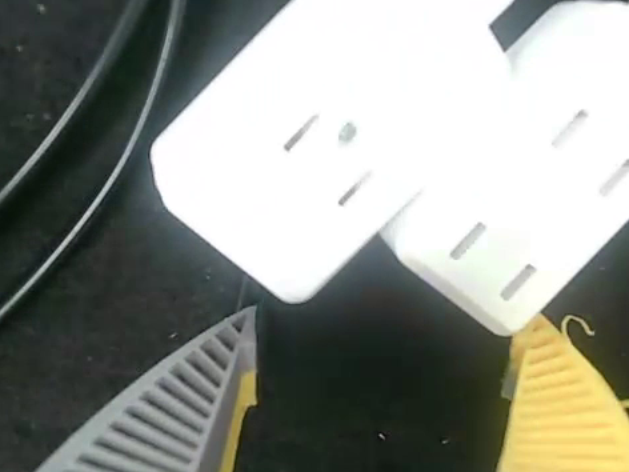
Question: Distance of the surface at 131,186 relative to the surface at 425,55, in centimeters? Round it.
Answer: It comes to 6 centimeters.

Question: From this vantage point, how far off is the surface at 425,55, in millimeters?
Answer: Roughly 86 millimeters from the viewpoint.

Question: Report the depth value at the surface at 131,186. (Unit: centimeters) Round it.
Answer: Roughly 11 centimeters from the viewpoint.

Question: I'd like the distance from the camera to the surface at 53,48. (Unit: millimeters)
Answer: 102 millimeters or so.

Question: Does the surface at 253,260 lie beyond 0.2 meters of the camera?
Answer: No

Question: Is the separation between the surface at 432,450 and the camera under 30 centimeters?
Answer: Yes

